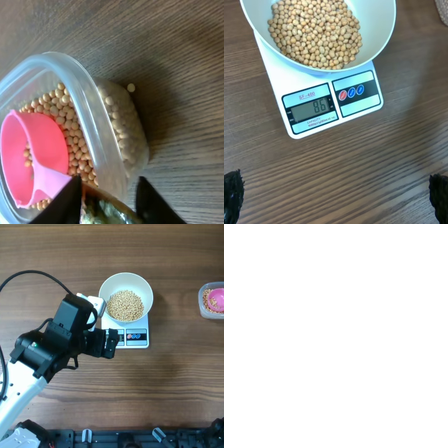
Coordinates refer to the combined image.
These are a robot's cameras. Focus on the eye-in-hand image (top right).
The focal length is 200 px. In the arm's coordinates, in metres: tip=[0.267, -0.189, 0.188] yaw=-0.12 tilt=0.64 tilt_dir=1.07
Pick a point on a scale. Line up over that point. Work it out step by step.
Scale: at (328, 111)
Spot straight below the gripper: (303, 153)
Gap right in the picture ≈ 0.031 m
Gap up in the picture ≈ 0.060 m
Picture right, in the arm's axes = (cos(yaw), sin(yaw)) = (cos(-0.12), sin(-0.12)) = (0.993, -0.120)
Picture up, in the arm's axes = (-sin(yaw), cos(yaw)) = (0.120, 0.993)
Move = gap right × picture right + gap up × picture up = 0.031 × (0.993, -0.120) + 0.060 × (0.120, 0.993) = (0.038, 0.056) m
Goal = tip + move = (0.267, -0.189) + (0.038, 0.056) = (0.305, -0.133) m
Length of the move = √(0.038² + 0.056²) = 0.068 m
Lined up before the move (within 0.02 m)? 0.068 ≥ 0.02, so no
